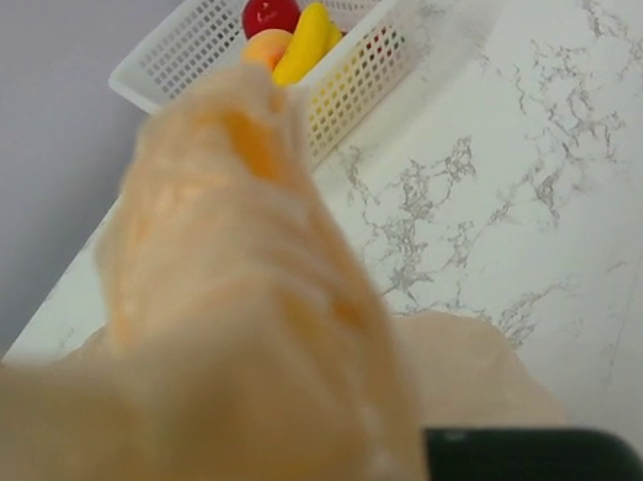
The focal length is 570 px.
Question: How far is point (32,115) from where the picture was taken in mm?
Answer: 687 millimetres.

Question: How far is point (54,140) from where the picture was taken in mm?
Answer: 713 millimetres.

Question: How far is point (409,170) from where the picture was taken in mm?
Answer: 513 millimetres.

